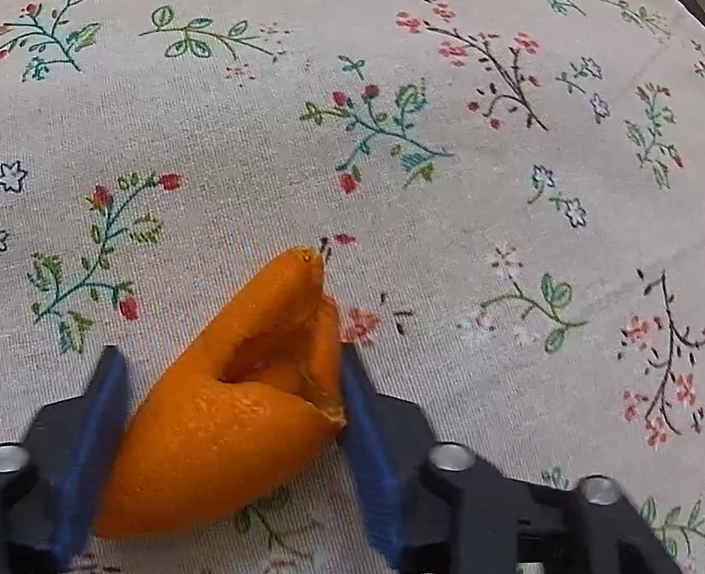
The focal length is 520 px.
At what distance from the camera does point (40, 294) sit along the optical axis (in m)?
0.118

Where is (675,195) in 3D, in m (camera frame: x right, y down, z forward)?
(0.124, -0.029, 0.167)

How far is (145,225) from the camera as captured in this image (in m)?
0.126

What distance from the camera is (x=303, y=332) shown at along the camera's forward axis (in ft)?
0.365

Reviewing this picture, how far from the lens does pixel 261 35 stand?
144mm

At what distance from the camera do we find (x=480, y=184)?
0.148 metres

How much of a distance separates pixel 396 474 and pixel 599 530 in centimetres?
3.6

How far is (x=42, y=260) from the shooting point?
0.119 m

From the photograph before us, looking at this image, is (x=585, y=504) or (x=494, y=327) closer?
(x=585, y=504)

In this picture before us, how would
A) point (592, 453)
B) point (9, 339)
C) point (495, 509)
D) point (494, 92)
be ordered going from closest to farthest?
point (495, 509)
point (9, 339)
point (592, 453)
point (494, 92)

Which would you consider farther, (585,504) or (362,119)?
(362,119)

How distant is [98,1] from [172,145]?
0.066 m

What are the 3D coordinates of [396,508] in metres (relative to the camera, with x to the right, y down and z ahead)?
(0.008, 0.035, 0.078)

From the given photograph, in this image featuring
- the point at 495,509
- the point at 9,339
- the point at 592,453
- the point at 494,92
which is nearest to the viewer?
the point at 495,509

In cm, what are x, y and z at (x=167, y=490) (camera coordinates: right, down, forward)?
(-3.4, 4.0, 9.1)

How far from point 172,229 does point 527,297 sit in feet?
0.326

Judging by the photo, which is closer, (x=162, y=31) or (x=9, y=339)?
(x=9, y=339)

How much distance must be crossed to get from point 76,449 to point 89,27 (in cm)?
13.1

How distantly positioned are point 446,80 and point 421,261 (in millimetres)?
58

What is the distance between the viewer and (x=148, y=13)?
0.140m

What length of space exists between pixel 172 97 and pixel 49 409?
0.091 m

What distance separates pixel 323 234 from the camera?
0.136 m

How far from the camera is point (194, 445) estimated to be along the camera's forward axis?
0.092m
